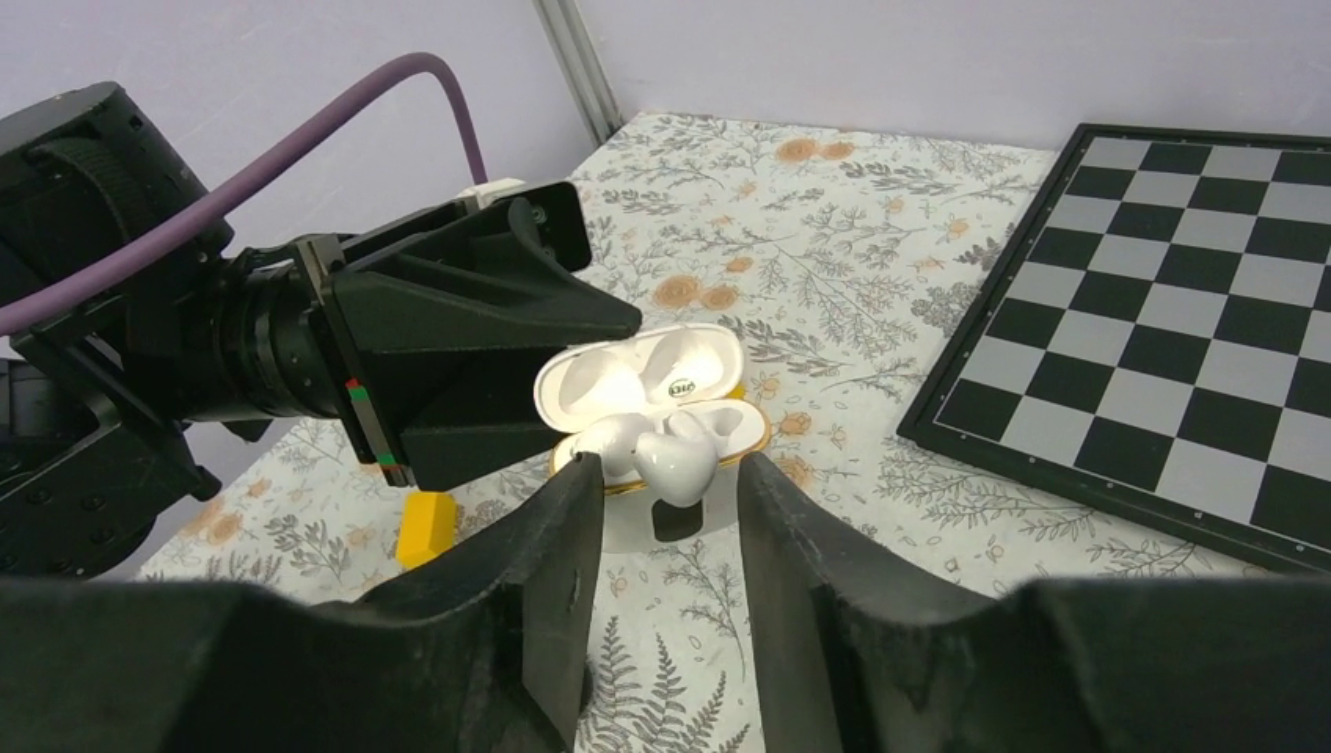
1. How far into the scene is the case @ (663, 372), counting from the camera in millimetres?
It's 172mm away.
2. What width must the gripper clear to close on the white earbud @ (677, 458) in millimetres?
roughly 17mm
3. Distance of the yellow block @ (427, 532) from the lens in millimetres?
The camera is 433mm from the yellow block @ (427, 532).
